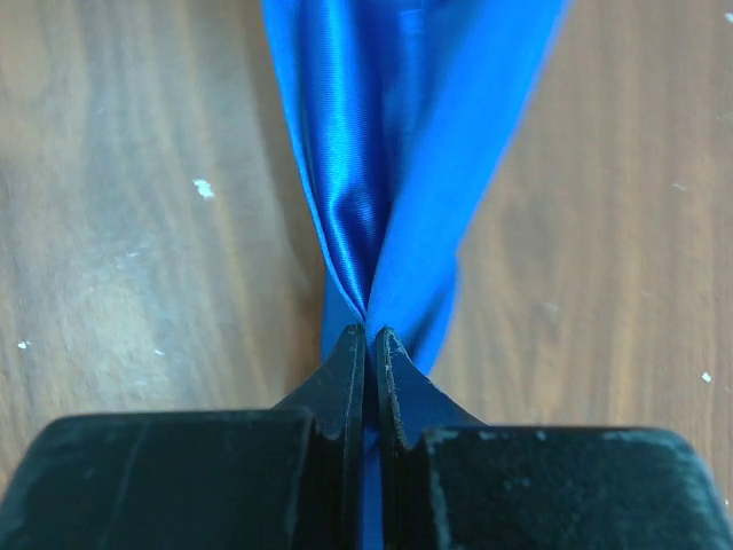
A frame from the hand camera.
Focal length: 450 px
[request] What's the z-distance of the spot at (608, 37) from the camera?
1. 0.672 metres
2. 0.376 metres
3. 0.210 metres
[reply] 3
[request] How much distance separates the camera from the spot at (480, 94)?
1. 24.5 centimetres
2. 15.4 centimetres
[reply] 2
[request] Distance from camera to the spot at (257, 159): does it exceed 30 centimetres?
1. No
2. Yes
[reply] 1
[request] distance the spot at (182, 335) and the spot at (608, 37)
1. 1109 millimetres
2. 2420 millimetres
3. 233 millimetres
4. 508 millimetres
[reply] 3
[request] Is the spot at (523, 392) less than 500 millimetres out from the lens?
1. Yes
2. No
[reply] 1
